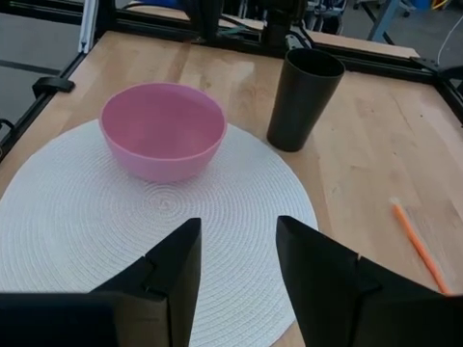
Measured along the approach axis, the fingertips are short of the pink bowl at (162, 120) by 334 mm.
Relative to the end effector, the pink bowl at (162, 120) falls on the left.
